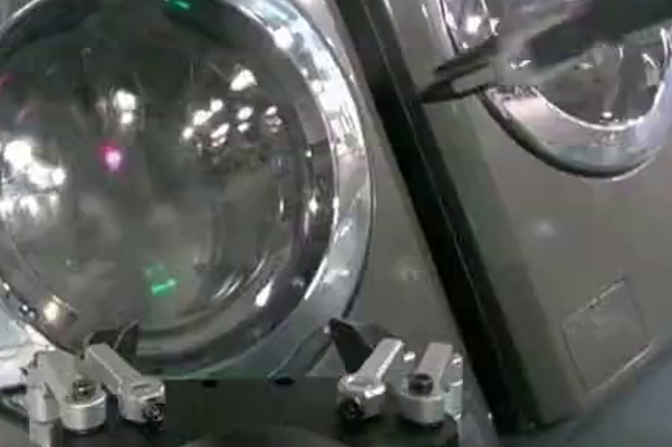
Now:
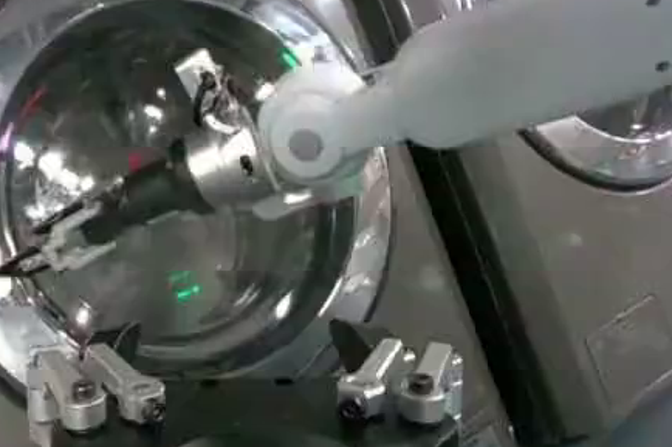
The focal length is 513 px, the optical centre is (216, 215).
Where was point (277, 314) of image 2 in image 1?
[257, 307]
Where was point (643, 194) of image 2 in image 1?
[615, 180]
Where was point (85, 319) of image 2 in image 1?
[57, 315]
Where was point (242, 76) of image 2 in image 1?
[220, 62]
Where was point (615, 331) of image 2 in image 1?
[588, 317]
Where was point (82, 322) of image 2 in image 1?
[53, 318]
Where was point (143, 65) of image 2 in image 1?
[114, 50]
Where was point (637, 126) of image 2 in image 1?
[607, 113]
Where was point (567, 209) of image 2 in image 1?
[543, 196]
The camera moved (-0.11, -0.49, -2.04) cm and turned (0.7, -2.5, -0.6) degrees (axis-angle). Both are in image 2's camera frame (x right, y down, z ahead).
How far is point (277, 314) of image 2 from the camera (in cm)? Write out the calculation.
Match in image 1: (257, 307)
Lens distortion: small
With the camera's turn undone = (257, 307) rotated by (-0.7, 2.5, 0.6) degrees = (279, 314)
Disparity in x = 279 - 277 = 2 px, too small to triangulate
Depth ≈ 64.8 cm
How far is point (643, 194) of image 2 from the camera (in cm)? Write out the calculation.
Match in image 1: (615, 180)
Lens distortion: small
With the camera's turn undone = (615, 180) rotated by (-0.7, 2.5, 0.6) degrees = (652, 190)
Disparity in x = 652 - 643 = 9 px, too small to triangulate
Depth ≈ 85.7 cm
